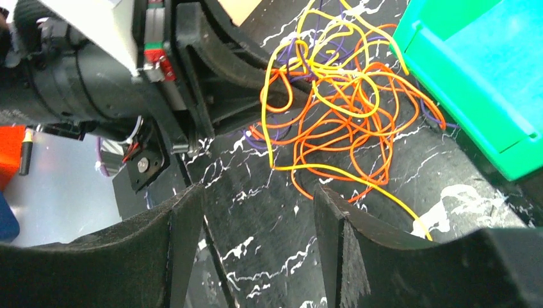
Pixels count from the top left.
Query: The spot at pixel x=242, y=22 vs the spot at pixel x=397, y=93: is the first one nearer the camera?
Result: No
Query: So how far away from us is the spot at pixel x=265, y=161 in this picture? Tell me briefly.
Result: Maybe 276 millimetres.
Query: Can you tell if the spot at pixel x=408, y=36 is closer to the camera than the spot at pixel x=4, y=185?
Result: Yes
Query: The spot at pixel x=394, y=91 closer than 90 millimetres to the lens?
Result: No
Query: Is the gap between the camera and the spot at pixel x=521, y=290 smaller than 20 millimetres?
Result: No
